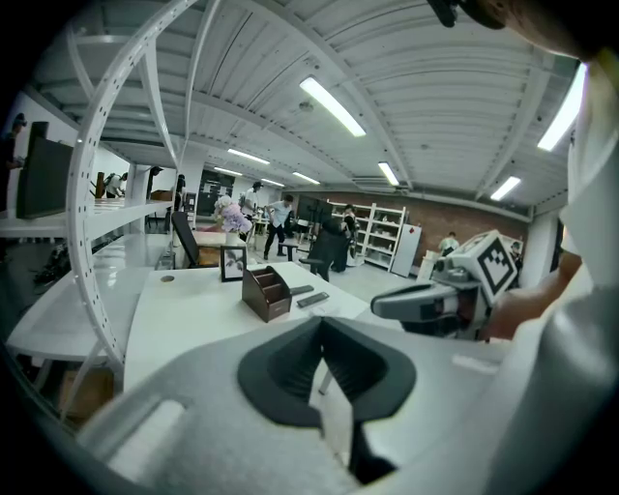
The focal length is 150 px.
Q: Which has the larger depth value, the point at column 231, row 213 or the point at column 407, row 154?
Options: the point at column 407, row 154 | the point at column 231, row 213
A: the point at column 407, row 154
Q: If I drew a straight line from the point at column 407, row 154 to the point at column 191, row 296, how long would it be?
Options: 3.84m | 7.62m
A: 3.84m
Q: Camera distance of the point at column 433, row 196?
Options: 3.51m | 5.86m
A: 3.51m
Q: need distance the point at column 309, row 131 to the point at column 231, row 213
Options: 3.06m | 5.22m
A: 3.06m
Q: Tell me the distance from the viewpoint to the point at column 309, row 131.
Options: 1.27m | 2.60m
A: 2.60m
